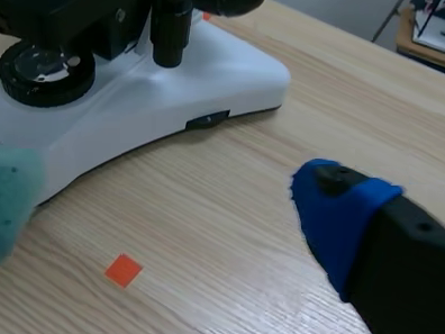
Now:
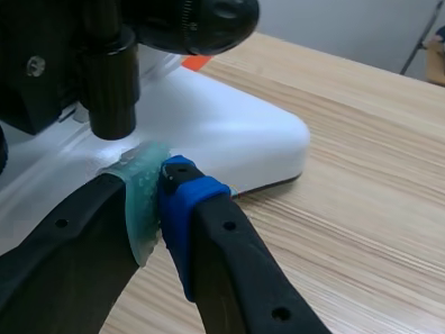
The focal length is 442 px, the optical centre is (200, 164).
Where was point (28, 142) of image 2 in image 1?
[106, 65]
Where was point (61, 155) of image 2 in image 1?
[127, 76]
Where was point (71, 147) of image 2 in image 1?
[133, 71]
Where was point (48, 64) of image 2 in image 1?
[127, 14]
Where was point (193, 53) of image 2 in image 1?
[220, 14]
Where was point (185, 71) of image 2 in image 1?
[206, 23]
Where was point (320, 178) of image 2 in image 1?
[295, 110]
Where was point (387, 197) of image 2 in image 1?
[339, 127]
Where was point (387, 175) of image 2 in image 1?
[341, 113]
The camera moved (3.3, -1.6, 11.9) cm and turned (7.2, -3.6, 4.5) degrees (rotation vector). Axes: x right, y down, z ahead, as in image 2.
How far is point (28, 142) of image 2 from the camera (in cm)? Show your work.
Same point in image 1: (106, 65)
Lens distortion: small
Corrected for the turn = (106, 65) rotated by (-7.2, 3.6, -4.5) degrees = (131, 129)
Disparity in x = 131 − 28 = 103 px
Pixels from centre = 131 − 200 = -69 px
Depth = (focal length × move right − pixels from centre × move ahead) ÷ disparity = (442 × 3.3 − (-69) × 11.9) ÷ 103 = (1458.6 − (-821.1)) ÷ 103 = 2279.7 ÷ 103 = 22.1 cm
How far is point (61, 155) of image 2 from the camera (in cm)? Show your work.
Same point in image 1: (127, 76)
Lens distortion: small
Corrected for the turn = (127, 76) rotated by (-7.2, 3.6, -4.5) degrees = (152, 138)
Disparity in x = 152 − 61 = 91 px
Pixels from centre = 152 − 200 = -48 px
Depth = (focal length × move right − pixels from centre × move ahead) ÷ disparity = (442 × 3.3 − (-48) × 11.9) ÷ 91 = (1458.6 − (-571.2)) ÷ 91 = 2029.8 ÷ 91 = 22.3 cm
